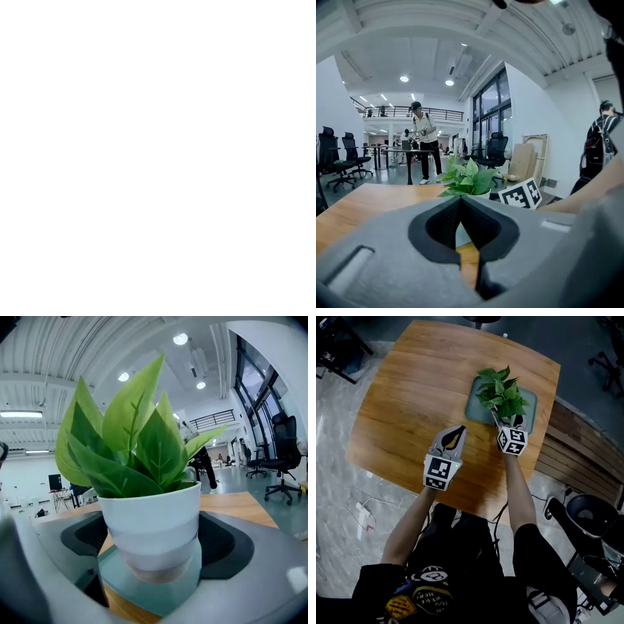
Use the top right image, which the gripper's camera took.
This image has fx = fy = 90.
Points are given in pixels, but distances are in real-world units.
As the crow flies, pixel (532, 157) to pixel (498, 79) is 4.06 m.
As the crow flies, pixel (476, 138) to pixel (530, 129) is 3.67 m.
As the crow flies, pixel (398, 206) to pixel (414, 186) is 0.27 m.
